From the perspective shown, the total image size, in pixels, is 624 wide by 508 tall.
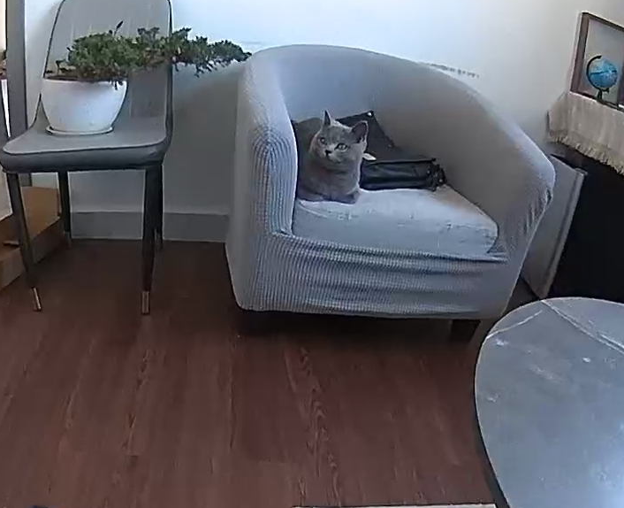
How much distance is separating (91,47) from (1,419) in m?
0.853

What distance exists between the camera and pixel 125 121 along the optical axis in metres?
1.404

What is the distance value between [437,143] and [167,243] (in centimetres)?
90.0

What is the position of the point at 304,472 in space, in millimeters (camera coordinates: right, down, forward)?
(-9, 389, 921)

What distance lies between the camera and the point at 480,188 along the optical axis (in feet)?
4.255

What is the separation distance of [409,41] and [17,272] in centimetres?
137.4

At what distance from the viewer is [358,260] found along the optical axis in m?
1.170

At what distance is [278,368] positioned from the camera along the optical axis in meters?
1.197

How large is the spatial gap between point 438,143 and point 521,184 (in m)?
0.324

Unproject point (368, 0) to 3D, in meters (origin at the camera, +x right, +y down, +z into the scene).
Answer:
(0.188, -0.785, 1.541)

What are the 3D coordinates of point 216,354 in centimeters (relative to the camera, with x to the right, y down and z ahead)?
(-21.9, 22.8, 121.4)

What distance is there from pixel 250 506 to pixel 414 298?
62.2 cm

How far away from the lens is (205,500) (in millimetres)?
826

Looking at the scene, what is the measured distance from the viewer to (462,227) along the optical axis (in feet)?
3.912

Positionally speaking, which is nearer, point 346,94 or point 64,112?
point 64,112

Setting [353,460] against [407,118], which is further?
[407,118]

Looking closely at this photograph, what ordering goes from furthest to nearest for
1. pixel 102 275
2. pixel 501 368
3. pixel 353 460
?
1. pixel 102 275
2. pixel 353 460
3. pixel 501 368

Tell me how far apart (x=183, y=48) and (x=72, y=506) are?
3.694 feet

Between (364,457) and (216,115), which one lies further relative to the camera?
(216,115)

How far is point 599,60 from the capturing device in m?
1.596

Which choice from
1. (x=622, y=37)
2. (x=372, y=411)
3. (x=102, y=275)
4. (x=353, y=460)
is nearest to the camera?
(x=353, y=460)

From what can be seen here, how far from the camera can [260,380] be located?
3.772 ft

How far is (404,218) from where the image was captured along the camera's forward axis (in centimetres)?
116.3
